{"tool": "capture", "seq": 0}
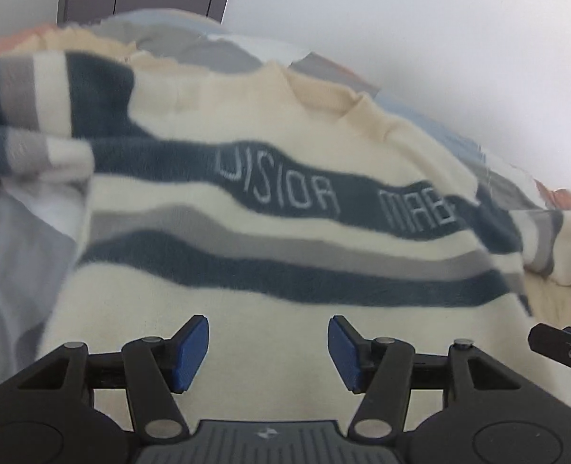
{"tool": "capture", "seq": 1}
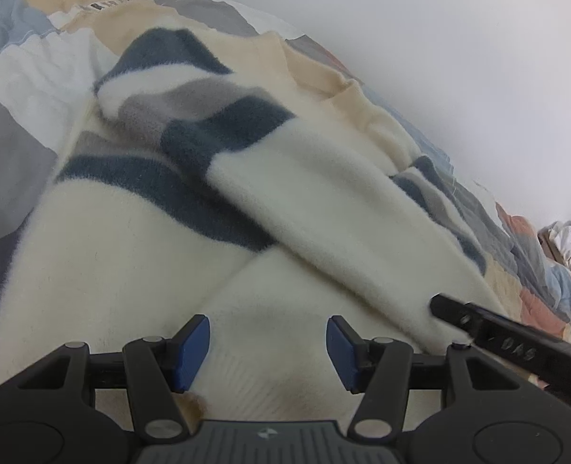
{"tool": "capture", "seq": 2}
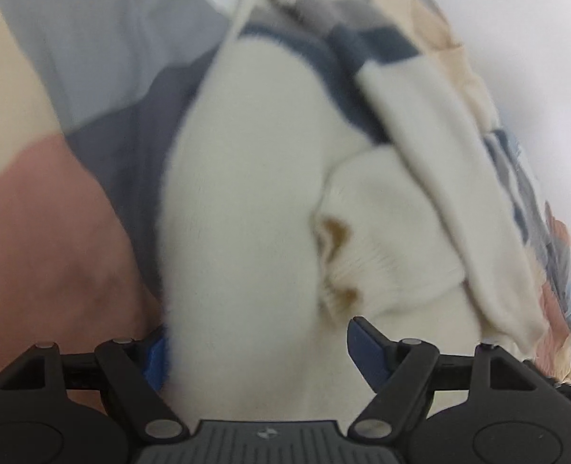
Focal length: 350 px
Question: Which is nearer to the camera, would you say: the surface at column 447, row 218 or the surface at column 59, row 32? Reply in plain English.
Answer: Between the surface at column 447, row 218 and the surface at column 59, row 32, the lens is nearest to the surface at column 59, row 32.

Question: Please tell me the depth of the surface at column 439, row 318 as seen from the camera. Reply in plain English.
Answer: From the lens, the surface at column 439, row 318 is about 26.4 centimetres away.

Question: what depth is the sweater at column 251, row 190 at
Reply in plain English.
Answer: The sweater at column 251, row 190 lies at roughly 17.4 centimetres from the camera.

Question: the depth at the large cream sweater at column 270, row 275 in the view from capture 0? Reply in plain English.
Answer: From the lens, the large cream sweater at column 270, row 275 in the view from capture 0 is about 24.0 centimetres away.

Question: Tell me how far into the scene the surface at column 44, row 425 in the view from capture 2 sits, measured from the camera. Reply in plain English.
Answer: The surface at column 44, row 425 in the view from capture 2 has a depth from the camera of 5.1 centimetres.

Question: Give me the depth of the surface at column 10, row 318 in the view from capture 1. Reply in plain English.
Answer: The depth of the surface at column 10, row 318 in the view from capture 1 is 11.7 centimetres.

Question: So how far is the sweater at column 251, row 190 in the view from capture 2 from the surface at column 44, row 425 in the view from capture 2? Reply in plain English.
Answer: The distance separating the sweater at column 251, row 190 in the view from capture 2 and the surface at column 44, row 425 in the view from capture 2 is roughly 13.9 centimetres.

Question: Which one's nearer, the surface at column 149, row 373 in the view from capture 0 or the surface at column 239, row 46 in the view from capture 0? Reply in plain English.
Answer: Of the surface at column 149, row 373 in the view from capture 0 and the surface at column 239, row 46 in the view from capture 0, the camera is closer to the surface at column 149, row 373 in the view from capture 0.

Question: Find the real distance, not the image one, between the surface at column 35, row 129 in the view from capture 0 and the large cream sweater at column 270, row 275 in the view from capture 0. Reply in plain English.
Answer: distance from the surface at column 35, row 129 in the view from capture 0 to the large cream sweater at column 270, row 275 in the view from capture 0 is roughly 23.7 centimetres

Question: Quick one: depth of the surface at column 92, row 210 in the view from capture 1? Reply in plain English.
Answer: From the lens, the surface at column 92, row 210 in the view from capture 1 is about 16.4 centimetres away.

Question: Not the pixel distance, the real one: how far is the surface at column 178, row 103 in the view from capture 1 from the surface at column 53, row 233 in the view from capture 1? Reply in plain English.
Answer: The distance from the surface at column 178, row 103 in the view from capture 1 to the surface at column 53, row 233 in the view from capture 1 is 13.3 centimetres.

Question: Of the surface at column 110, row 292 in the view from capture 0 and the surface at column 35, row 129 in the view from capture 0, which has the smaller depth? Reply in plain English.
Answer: Of the surface at column 35, row 129 in the view from capture 0 and the surface at column 110, row 292 in the view from capture 0, the one nearer the lens is the surface at column 110, row 292 in the view from capture 0.

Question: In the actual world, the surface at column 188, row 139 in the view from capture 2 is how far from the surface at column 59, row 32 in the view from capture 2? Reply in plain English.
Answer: The direct distance between the surface at column 188, row 139 in the view from capture 2 and the surface at column 59, row 32 in the view from capture 2 works out to 11.9 centimetres.

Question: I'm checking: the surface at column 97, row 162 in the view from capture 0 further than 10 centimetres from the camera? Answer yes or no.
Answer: yes

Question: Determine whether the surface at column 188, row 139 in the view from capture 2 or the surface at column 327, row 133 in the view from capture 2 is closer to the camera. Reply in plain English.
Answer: Of the two, the surface at column 188, row 139 in the view from capture 2 and the surface at column 327, row 133 in the view from capture 2, the one nearest the camera is the surface at column 188, row 139 in the view from capture 2.

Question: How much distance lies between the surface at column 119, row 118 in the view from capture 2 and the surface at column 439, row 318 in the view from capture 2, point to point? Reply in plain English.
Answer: The surface at column 439, row 318 in the view from capture 2 lies at a distance from the surface at column 119, row 118 in the view from capture 2 of about 26.6 centimetres.

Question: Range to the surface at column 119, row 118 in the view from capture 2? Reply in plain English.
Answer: The surface at column 119, row 118 in the view from capture 2 appears at a camera distance of 17.8 centimetres.

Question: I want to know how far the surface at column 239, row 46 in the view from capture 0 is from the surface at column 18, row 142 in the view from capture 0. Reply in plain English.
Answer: Measured in 3D, the distance from the surface at column 239, row 46 in the view from capture 0 to the surface at column 18, row 142 in the view from capture 0 is 57.7 centimetres.

